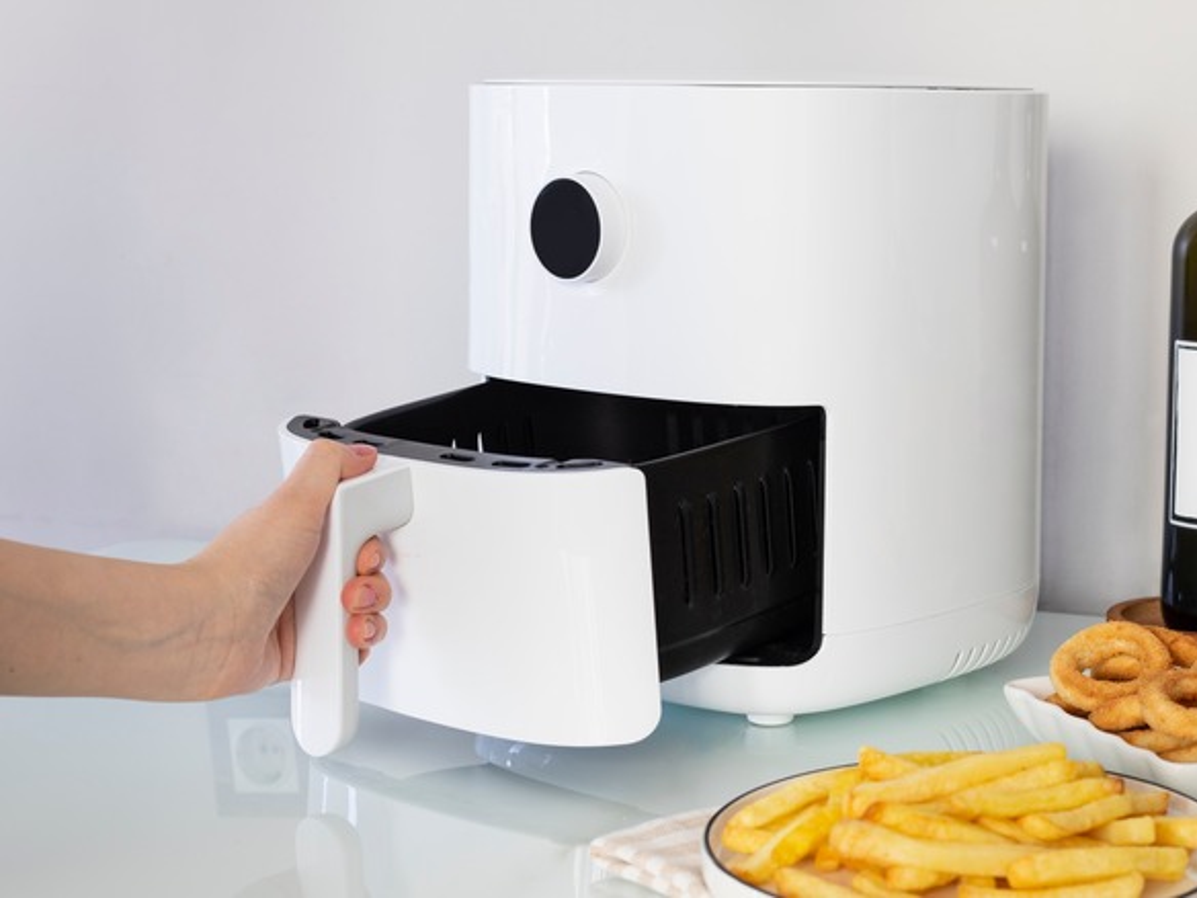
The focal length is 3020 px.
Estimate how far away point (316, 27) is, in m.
1.85
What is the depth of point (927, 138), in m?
1.39
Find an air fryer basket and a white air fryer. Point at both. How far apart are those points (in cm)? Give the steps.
Air fryer basket: at (691, 499), depth ≈ 134.8 cm
White air fryer: at (708, 415), depth ≈ 149.4 cm
Difference across the image ≈ 3.9 cm
Depth difference = 149.4 - 134.8 = 14.6 cm
Distance = sqrt(difference across the image^2 + depth difference^2) = sqrt(3.9^2 + 14.6^2) = 15.1 cm
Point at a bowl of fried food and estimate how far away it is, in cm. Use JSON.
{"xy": [1185, 716], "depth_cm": 126.0}
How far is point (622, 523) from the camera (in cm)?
129.7
